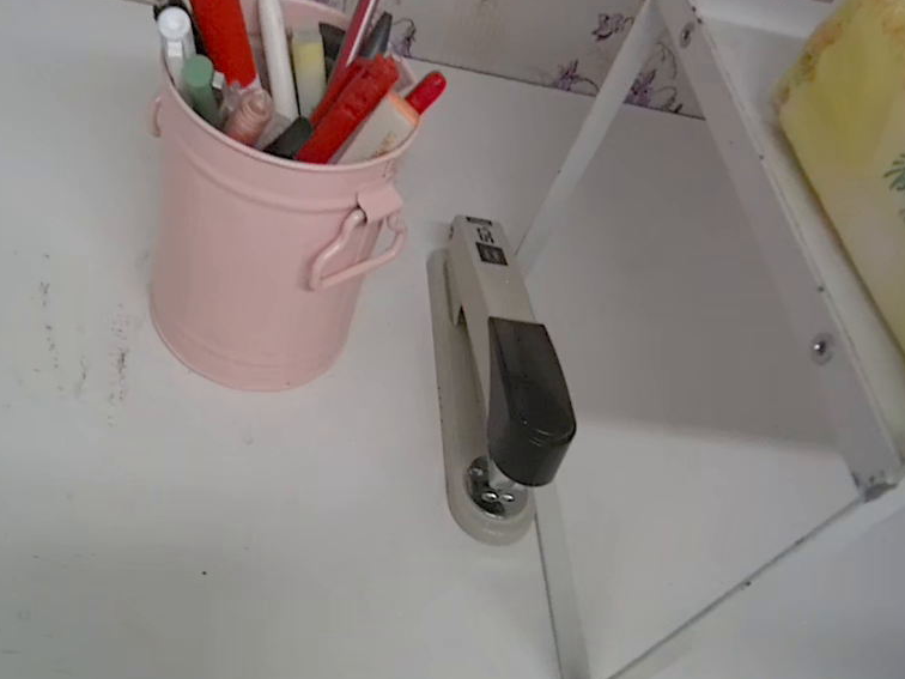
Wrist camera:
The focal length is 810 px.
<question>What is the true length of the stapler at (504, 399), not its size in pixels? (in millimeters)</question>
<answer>145 millimeters</answer>
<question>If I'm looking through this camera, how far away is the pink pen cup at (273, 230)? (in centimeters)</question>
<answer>28.0 centimeters</answer>
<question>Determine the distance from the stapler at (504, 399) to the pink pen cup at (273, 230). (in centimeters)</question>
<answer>10.4 centimeters</answer>
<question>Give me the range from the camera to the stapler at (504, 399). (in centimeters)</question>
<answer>30.6 centimeters</answer>
